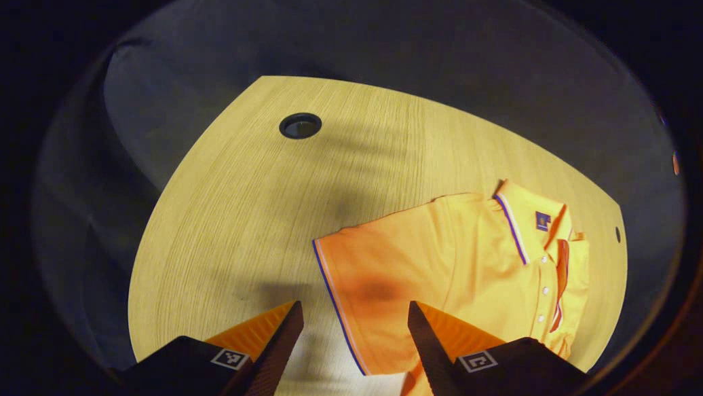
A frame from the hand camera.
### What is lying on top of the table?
An orange collared shirt

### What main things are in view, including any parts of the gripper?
An orange polo shirt, a wooden table and two gripper fingers

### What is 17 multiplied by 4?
68

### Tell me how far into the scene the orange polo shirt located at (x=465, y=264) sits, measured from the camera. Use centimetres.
18.9 centimetres

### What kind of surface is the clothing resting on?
A light wood-grain tabletop

